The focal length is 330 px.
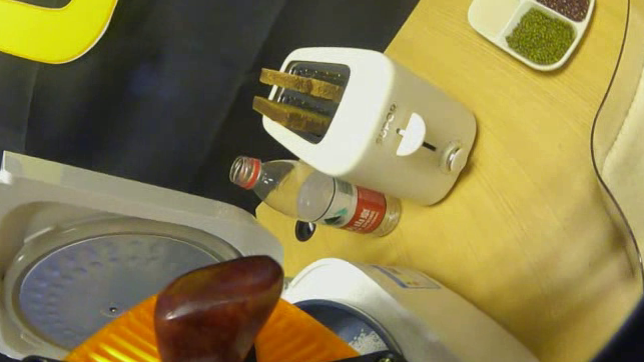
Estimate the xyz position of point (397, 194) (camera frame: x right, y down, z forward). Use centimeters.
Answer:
(7.4, 1.6, 30.9)

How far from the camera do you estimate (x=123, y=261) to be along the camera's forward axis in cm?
18.0

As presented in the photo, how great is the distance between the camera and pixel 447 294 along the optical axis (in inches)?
9.33

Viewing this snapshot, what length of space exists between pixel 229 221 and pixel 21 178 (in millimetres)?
129

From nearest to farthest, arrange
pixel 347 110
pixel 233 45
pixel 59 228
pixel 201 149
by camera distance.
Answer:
pixel 59 228, pixel 347 110, pixel 233 45, pixel 201 149

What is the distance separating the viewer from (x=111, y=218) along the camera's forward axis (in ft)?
0.530

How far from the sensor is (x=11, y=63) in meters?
0.340

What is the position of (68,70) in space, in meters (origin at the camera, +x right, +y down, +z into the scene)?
(-0.422, -0.216, 0.396)

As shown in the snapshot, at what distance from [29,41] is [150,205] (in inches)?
19.71

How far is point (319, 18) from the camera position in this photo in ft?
1.546

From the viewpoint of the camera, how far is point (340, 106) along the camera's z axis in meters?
0.251

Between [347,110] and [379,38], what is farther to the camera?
[379,38]

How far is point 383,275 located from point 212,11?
468 millimetres

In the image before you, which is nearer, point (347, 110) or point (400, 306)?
point (400, 306)

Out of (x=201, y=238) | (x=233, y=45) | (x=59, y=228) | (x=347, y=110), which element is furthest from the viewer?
(x=233, y=45)

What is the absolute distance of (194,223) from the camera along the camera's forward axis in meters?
0.185

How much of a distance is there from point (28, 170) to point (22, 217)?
0.036m

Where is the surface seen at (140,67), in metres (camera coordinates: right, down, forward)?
(-0.290, -0.215, 0.441)

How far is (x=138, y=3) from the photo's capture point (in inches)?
14.45

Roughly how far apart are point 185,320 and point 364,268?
0.517 feet

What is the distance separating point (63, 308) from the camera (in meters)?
0.169

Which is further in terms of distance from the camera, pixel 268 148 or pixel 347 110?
pixel 268 148

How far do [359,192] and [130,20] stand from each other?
17.45 inches
